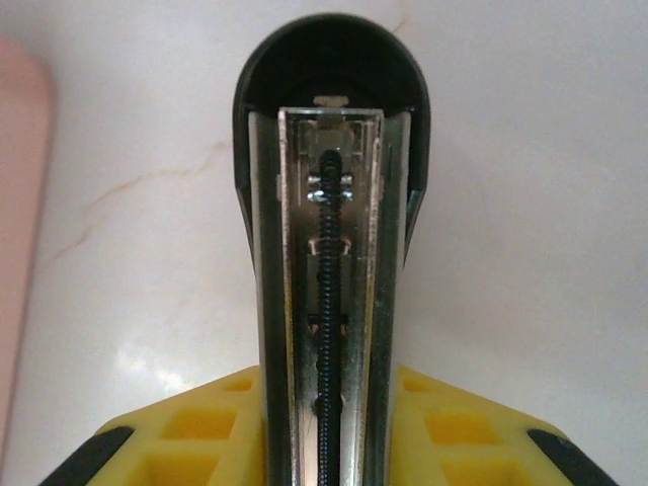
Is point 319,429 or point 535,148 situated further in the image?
point 535,148

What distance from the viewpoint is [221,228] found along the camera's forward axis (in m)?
0.115

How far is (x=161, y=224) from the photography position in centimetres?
11.7

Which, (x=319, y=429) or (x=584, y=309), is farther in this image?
(x=584, y=309)

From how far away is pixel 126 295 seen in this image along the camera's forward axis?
122mm

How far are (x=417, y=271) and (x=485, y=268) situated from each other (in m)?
0.018

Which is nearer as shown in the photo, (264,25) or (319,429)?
(319,429)

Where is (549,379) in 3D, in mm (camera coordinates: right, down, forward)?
(63, 38, 110)

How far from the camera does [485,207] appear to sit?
0.346ft

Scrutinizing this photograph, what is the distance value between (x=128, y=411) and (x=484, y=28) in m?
0.153

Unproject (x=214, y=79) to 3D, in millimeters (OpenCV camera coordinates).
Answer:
(-30, -45, 109)

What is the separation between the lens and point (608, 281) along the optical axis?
4.11 inches

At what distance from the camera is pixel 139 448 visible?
0.058 m

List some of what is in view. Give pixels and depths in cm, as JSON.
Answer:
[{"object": "stapler", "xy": [329, 254], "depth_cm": 5.6}]

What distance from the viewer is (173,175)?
0.115 meters

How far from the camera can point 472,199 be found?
106 millimetres

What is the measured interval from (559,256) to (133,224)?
12.1 centimetres
